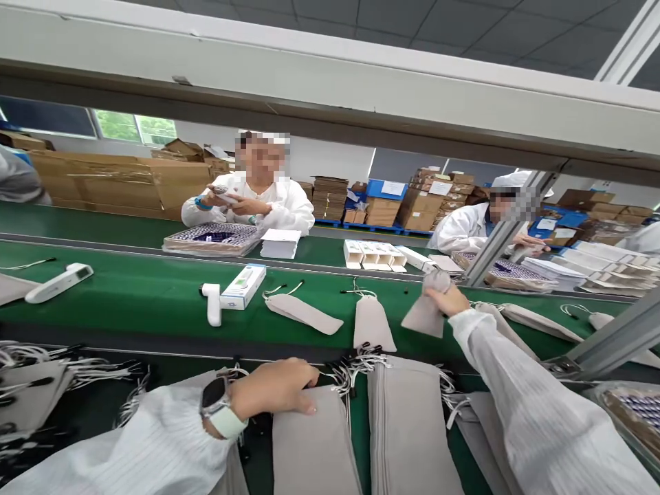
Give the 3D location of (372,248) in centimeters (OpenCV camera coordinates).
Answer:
(16.2, 0.4, 80.3)

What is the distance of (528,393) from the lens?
0.23 meters

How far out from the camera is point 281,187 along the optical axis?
94.8 cm

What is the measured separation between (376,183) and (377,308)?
307.6 centimetres

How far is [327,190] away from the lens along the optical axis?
3.30 m

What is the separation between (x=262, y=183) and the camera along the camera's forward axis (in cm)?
93.0

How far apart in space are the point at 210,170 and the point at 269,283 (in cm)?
114.1

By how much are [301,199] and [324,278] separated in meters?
0.56

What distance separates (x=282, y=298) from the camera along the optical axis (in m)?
0.47

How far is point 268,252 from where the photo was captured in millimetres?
714

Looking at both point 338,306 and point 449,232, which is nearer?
point 338,306

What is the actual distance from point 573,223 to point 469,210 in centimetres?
441.5

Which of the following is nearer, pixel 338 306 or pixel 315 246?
pixel 338 306

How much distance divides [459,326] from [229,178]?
1.00 meters

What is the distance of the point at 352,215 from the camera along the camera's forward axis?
3.42 meters

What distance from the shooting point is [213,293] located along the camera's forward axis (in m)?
0.48

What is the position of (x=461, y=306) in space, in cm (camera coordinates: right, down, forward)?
(24.5, 14.6, 38.8)

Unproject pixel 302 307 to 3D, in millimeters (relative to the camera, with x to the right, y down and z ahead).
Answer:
(-59, 172, 460)

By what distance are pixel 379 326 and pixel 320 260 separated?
0.56 m

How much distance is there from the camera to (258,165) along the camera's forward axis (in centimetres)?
87.6
